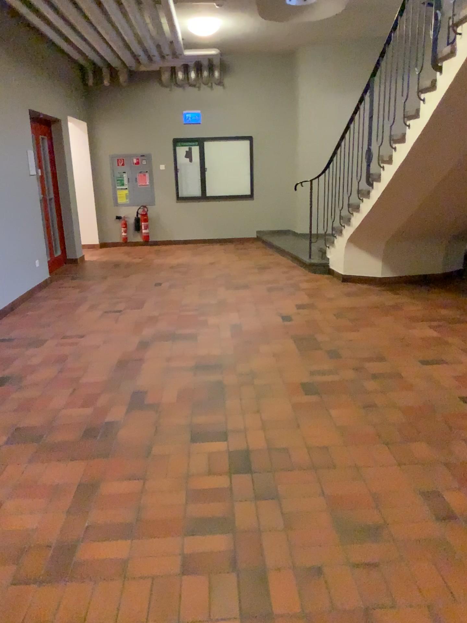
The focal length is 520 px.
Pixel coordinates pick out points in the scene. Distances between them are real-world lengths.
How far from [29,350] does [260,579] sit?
3060 millimetres

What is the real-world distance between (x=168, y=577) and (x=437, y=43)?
358cm

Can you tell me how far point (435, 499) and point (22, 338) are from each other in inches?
143

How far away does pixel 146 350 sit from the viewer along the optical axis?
4207 millimetres

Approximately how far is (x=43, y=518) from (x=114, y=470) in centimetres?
42

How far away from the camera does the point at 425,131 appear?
4027mm

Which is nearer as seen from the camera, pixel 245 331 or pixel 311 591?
pixel 311 591

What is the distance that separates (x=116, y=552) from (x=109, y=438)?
2.97 feet

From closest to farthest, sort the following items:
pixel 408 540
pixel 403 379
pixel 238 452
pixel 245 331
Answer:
pixel 408 540 → pixel 238 452 → pixel 403 379 → pixel 245 331

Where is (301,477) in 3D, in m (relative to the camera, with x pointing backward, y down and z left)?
(-2.41, 0.80, -0.32)

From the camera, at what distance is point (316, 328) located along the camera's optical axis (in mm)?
4617

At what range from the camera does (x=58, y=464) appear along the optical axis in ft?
8.46

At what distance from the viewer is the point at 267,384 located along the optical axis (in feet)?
11.4

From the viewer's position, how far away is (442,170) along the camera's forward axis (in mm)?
4477

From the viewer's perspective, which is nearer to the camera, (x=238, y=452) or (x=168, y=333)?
(x=238, y=452)

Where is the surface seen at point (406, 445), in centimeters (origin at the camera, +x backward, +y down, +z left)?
(-264, 72, -89)

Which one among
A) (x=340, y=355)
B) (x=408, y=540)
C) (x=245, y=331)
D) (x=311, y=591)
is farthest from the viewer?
(x=245, y=331)

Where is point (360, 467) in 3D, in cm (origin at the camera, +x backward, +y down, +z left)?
(-246, 77, -61)

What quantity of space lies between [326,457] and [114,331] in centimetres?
273

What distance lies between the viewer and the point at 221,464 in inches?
99.8

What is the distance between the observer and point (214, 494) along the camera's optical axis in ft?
7.57

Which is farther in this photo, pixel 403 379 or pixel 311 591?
pixel 403 379

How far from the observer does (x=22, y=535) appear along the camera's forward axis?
6.83 ft
